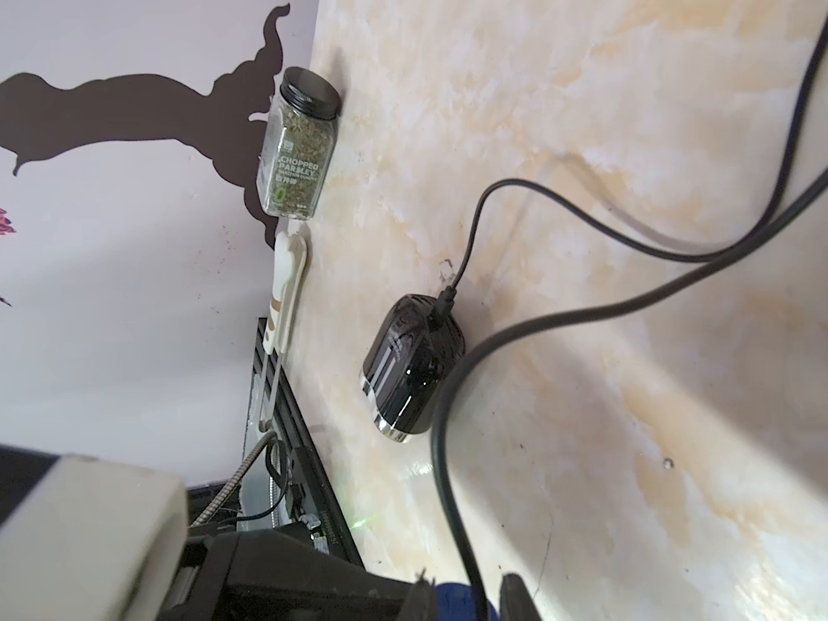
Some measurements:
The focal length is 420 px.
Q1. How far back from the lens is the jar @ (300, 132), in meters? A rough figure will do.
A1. about 0.33 meters

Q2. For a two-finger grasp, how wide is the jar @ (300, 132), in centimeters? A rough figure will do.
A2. about 5 centimeters

